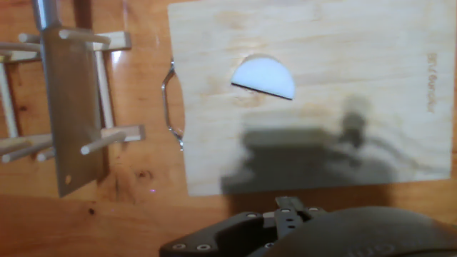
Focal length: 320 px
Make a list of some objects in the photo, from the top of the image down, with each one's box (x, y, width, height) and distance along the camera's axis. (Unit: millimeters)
wooden cutting board: [169, 0, 287, 196], 393 mm
metal cleaver knife: [33, 0, 70, 197], 355 mm
white half-round object: [231, 57, 64, 42], 361 mm

